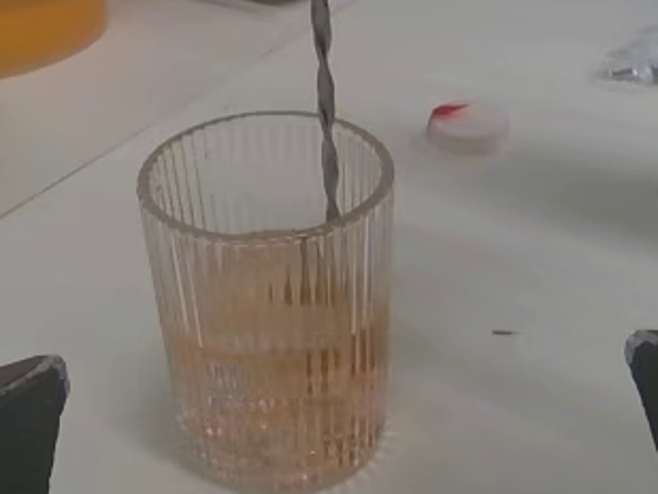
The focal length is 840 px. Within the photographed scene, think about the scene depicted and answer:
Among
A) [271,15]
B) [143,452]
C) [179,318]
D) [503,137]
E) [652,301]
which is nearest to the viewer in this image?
[179,318]

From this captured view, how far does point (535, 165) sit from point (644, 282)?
9.3 cm

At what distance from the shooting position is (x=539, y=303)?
31.8cm

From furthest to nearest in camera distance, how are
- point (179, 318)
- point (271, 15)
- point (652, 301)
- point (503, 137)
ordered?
point (271, 15), point (503, 137), point (652, 301), point (179, 318)

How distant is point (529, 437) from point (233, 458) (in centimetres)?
9.3

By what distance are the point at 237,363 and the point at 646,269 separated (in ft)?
0.61

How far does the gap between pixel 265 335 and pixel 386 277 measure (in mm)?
40

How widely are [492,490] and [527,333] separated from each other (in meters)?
0.07

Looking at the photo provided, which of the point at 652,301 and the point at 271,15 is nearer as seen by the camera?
the point at 652,301

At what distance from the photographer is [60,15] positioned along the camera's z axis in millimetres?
511

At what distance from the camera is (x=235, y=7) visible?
58.7 centimetres

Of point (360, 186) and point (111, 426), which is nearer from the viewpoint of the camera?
point (360, 186)

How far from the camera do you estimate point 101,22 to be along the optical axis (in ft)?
1.80

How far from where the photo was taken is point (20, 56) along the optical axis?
50.1cm

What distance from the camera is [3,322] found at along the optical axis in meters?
0.32

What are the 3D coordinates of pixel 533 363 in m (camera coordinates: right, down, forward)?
(0.070, 0.040, 0.292)

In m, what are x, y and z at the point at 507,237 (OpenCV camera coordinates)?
(0.073, -0.004, 0.354)

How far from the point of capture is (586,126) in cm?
43.0

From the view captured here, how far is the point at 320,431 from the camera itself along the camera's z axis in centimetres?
24.1

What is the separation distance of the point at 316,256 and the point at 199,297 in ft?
0.10

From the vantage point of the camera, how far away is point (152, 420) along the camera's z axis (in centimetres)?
27.4

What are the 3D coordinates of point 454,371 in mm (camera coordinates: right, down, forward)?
(43, 43, 290)

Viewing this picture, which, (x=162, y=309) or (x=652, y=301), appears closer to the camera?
(x=162, y=309)
